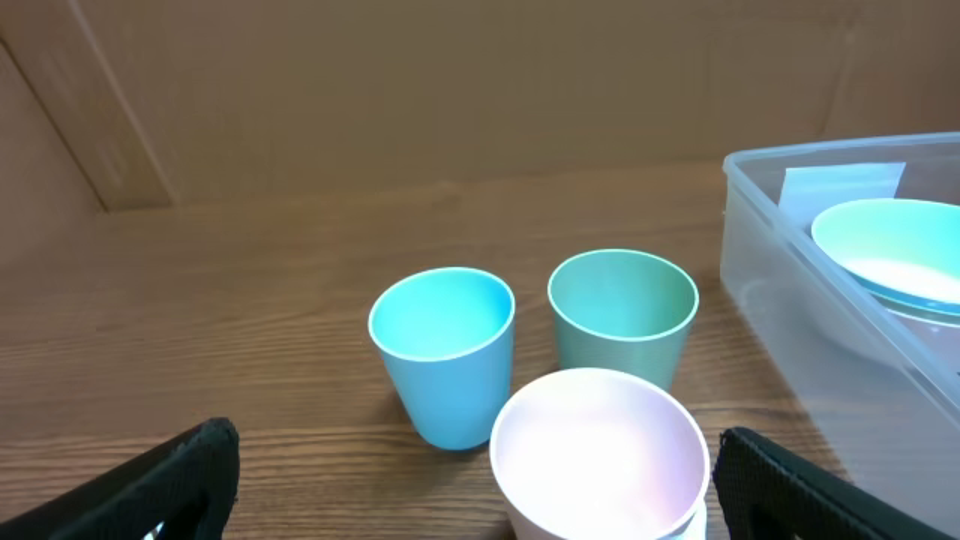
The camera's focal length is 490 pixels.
Q1. Need depth of the blue bowl located at (888,239) from the camera.
A1. 0.334 m

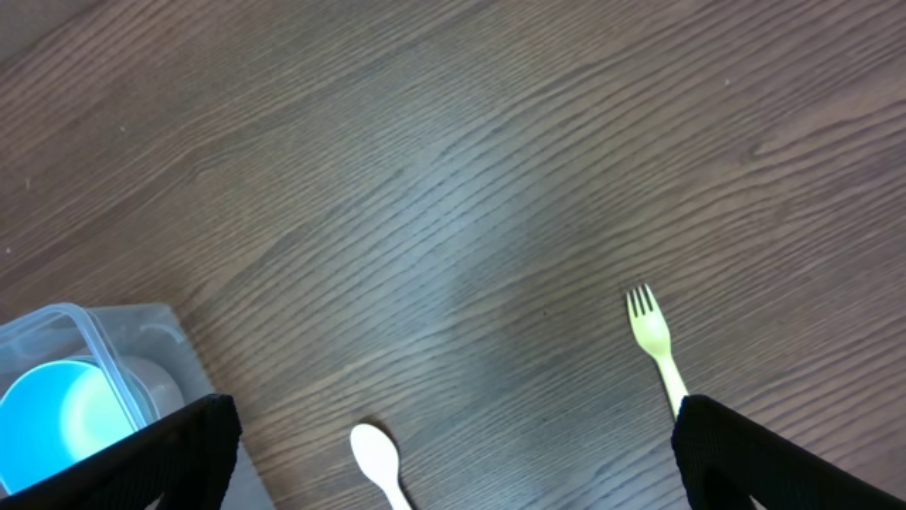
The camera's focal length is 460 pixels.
Q2. Need depth of the blue cup from the camera.
A2. 0.369 m

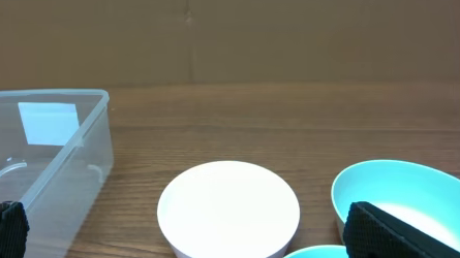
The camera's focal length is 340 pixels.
Q3. Need depth of the blue bowl located at (426,197) from the camera.
A3. 0.304 m

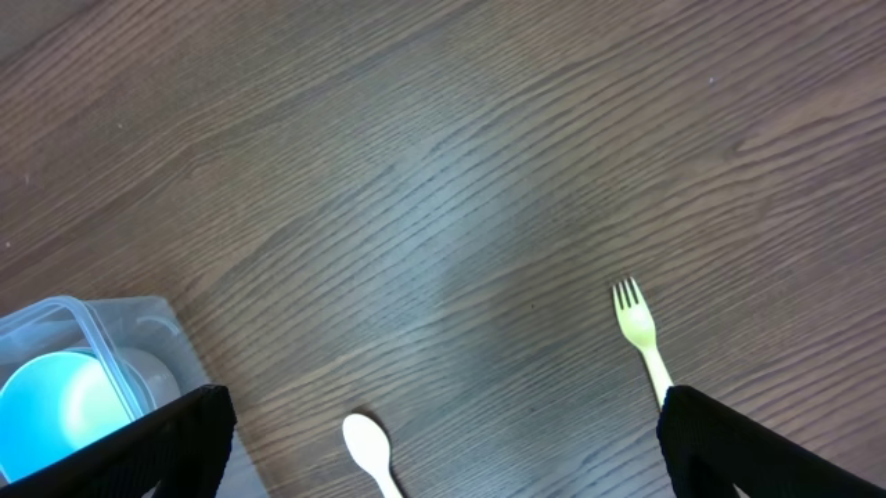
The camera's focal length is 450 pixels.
Q4. Need depth of the blue cup from the camera.
A4. 0.369 m

